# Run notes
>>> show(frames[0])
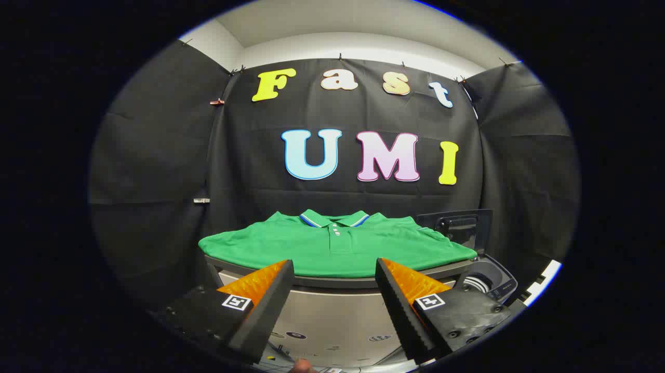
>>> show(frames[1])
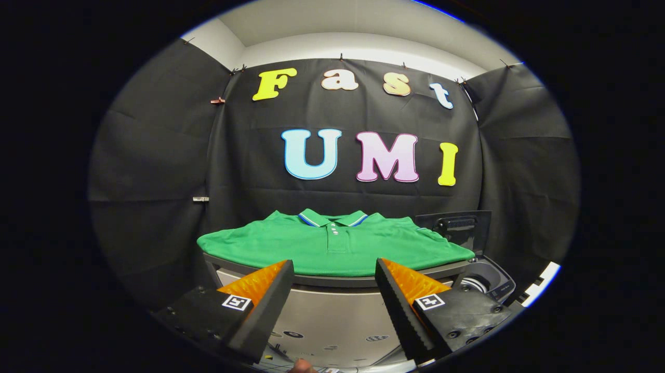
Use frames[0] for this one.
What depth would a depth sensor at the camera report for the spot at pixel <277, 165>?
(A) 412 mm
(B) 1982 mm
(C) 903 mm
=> (C) 903 mm
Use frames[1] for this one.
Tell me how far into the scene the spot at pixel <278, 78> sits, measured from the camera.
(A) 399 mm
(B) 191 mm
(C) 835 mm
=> (C) 835 mm
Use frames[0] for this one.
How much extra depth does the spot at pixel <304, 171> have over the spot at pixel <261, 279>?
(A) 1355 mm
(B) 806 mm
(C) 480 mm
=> (B) 806 mm
